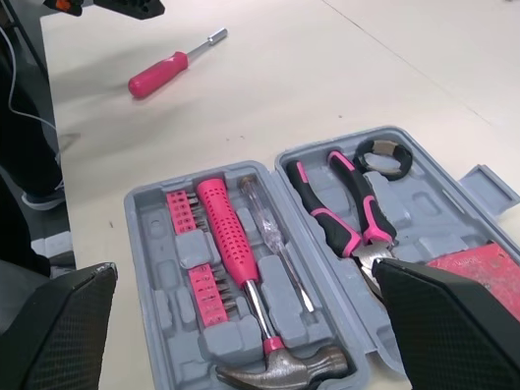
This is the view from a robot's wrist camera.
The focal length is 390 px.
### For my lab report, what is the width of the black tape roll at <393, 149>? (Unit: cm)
Probably around 4.5 cm.

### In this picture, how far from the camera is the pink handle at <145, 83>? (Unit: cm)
Estimated at 43.1 cm.

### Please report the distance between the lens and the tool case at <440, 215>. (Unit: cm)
It's about 28.2 cm away.

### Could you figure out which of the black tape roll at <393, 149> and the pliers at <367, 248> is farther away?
The farther one is the black tape roll.

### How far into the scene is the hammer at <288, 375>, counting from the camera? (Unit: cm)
22.1 cm.

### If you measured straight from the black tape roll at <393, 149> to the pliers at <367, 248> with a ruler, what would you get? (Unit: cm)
~11.5 cm

